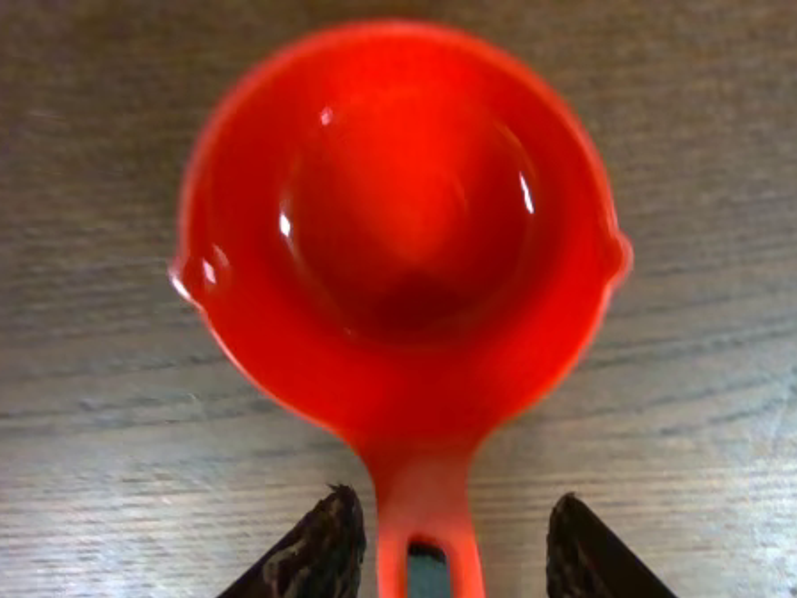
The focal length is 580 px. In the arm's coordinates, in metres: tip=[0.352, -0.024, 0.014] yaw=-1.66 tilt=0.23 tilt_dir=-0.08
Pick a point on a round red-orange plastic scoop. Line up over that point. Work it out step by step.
Round red-orange plastic scoop: pixel (402, 260)
Where the gripper would land: (459, 505)
Offset right in the image ≈ -0.011 m
Offset up in the image ≈ 0.041 m
Image right, in the arm's axes = (cos(yaw), sin(yaw)) = (cos(-1.66), sin(-1.66)) = (-0.089, -0.996)
Image up, in the arm's axes = (-sin(yaw), cos(yaw)) = (0.996, -0.089)
Move = offset right · image right + offset up · image up = -0.011 · (-0.089, -0.996) + 0.041 · (0.996, -0.089) = (0.042, 0.007) m
Target = tip + move = (0.352, -0.024) + (0.042, 0.007) = (0.394, -0.017) m
Distance to move = √(0.042² + 0.007²) = 0.043 m
Lined up before the move (within 0.02 m)? 0.043 ≥ 0.02, so no
